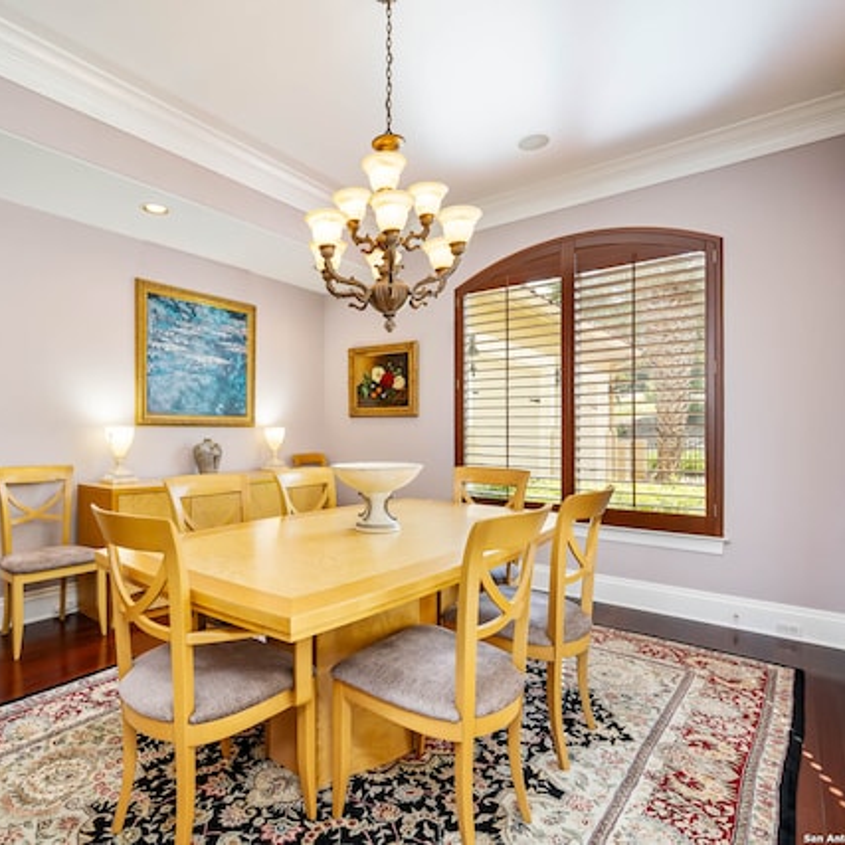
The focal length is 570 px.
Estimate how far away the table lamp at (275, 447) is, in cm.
481.2
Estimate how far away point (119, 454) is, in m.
3.789
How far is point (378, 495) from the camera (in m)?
2.271
